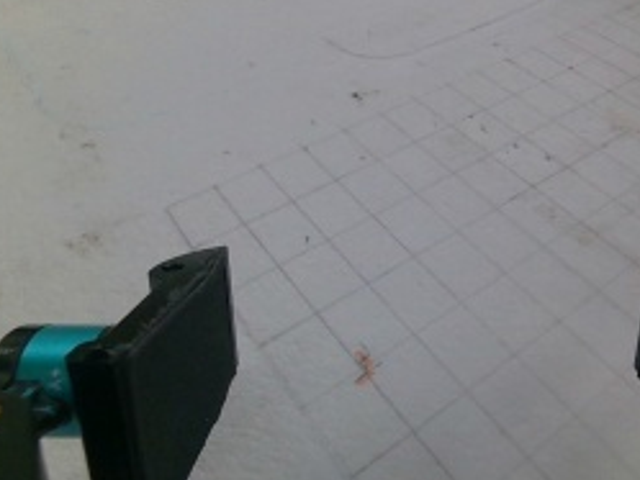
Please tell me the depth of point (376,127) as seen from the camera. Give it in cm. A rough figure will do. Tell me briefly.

About 24 centimetres.

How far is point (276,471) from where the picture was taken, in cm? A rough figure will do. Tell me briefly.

About 14 centimetres.

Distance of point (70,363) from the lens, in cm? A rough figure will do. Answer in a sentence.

It's roughly 7 centimetres from the lens.

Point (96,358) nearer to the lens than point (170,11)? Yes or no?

Yes

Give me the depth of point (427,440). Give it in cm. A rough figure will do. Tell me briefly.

Approximately 14 centimetres.

